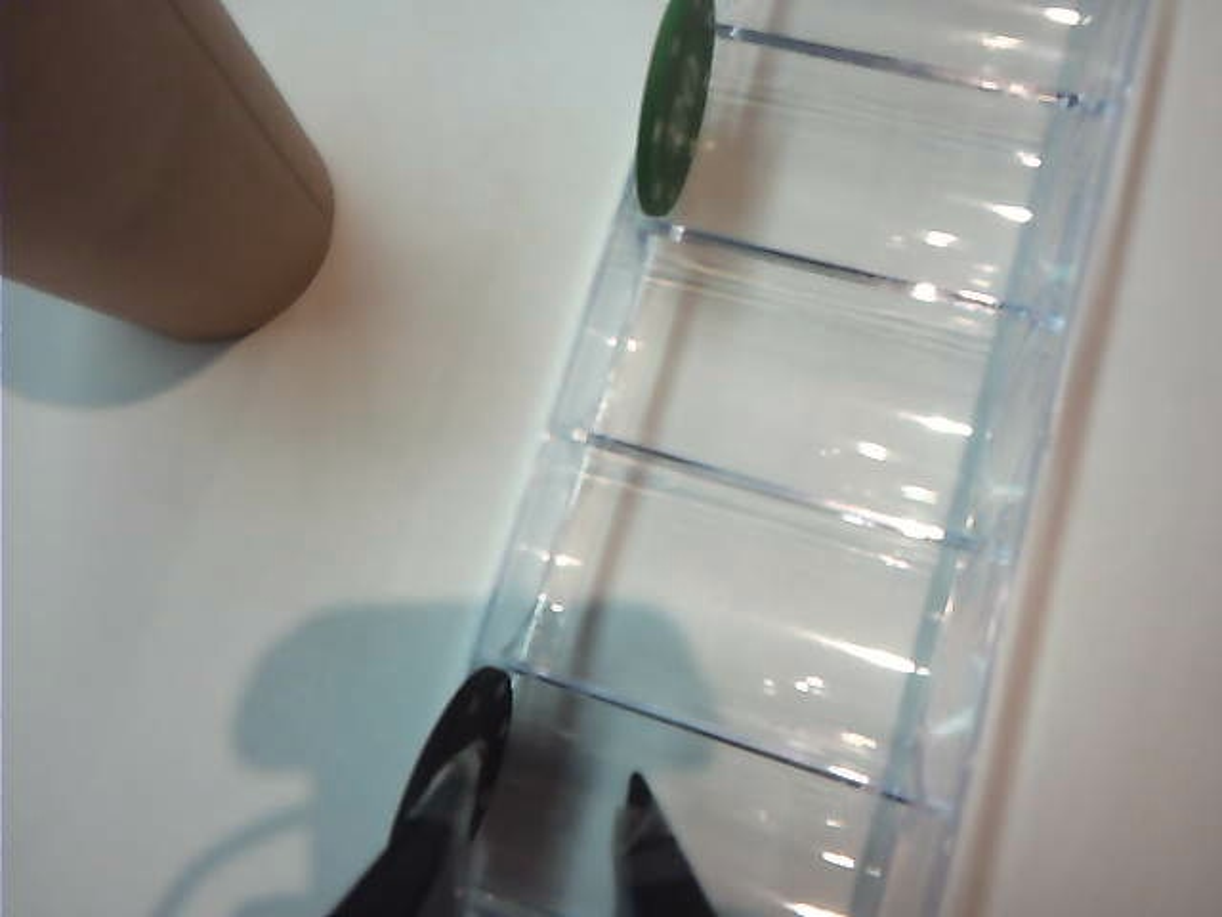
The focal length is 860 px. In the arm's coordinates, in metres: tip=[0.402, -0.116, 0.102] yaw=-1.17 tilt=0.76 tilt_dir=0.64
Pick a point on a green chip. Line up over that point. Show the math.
Green chip: at (676, 86)
Where the gripper would land: (643, 755)
Offset right in the image ≈ 0.008 m
Offset up in the image ≈ 0.108 m
Image right, in the arm's axes = (cos(yaw), sin(yaw)) = (cos(-1.17), sin(-1.17)) = (0.390, -0.921)
Image up, in the arm's axes = (-sin(yaw), cos(yaw)) = (0.921, 0.390)
Move = offset right × image right + offset up × image up = 0.008 × (0.390, -0.921) + 0.108 × (0.921, 0.390) = (0.103, 0.035) m
Target = tip + move = (0.402, -0.116) + (0.103, 0.035) = (0.505, -0.081) m
Length of the move = √(0.103² + 0.035²) = 0.109 m
Lined up before moving (within 0.02 m)? 0.109 ≥ 0.02, so no
